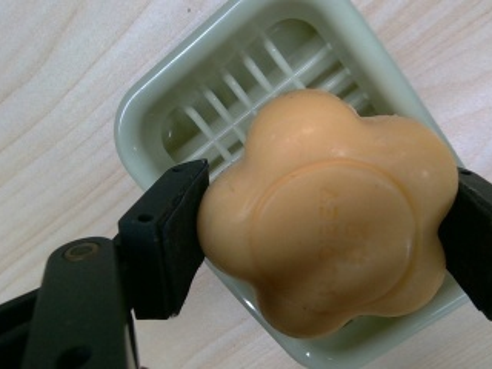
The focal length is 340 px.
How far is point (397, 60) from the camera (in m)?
0.126
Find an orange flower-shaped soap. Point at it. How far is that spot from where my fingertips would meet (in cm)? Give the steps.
Where the fingertips would meet: pixel (325, 190), depth ≈ 11.2 cm
Orange flower-shaped soap: pixel (323, 211), depth ≈ 7.4 cm
Ahead = object depth - fingertip depth = 7.4 - 11.2 = -3.8 cm
Right of the fingertips ≈ -0.4 cm
Down from the fingertips ≈ 0.4 cm
Straight-line distance = sqrt(ahead^2 + right^2 + down^2) = sqrt((-3.8)^2 + (-0.4)^2 + 0.4^2) = 3.8 cm
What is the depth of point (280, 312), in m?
0.082
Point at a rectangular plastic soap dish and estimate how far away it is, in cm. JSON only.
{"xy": [274, 46], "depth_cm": 11.2}
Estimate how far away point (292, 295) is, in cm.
8.0
